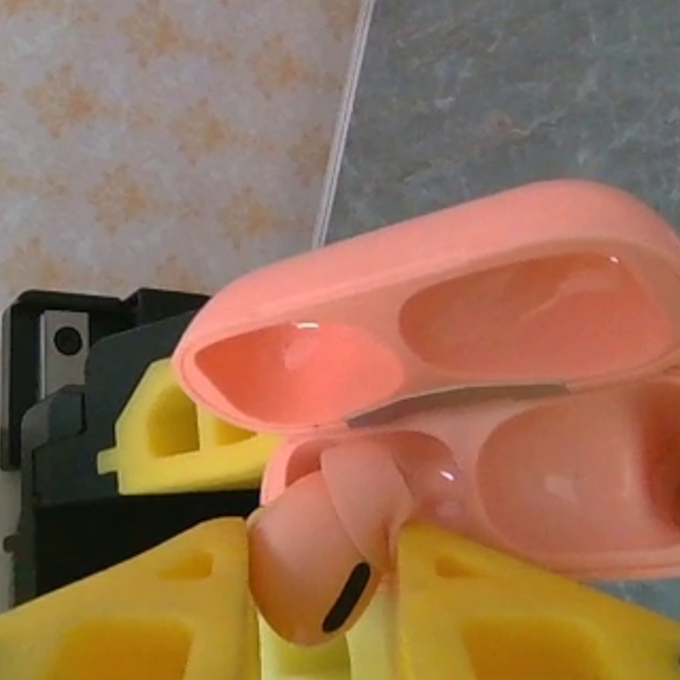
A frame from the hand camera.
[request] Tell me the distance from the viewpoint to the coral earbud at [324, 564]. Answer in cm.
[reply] 8.6 centimetres
